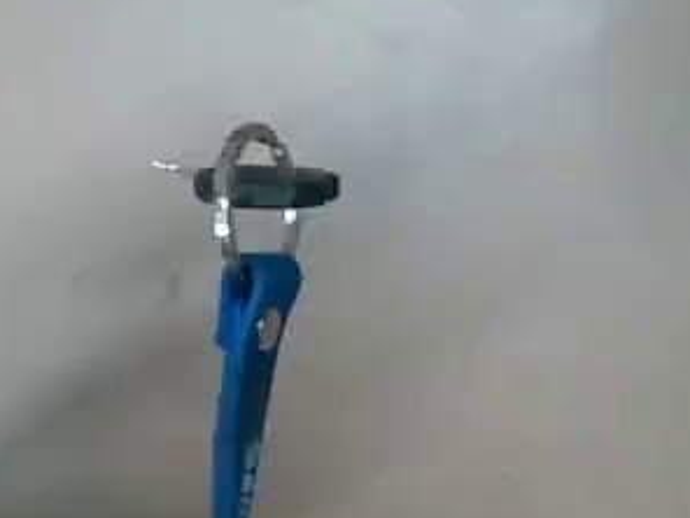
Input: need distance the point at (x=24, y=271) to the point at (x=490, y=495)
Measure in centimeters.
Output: My estimate is 21.0 cm.
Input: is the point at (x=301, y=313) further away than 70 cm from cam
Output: no
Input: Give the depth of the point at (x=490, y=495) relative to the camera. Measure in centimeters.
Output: Around 37.3 cm.
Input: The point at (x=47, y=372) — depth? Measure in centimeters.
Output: The depth is 35.2 cm.
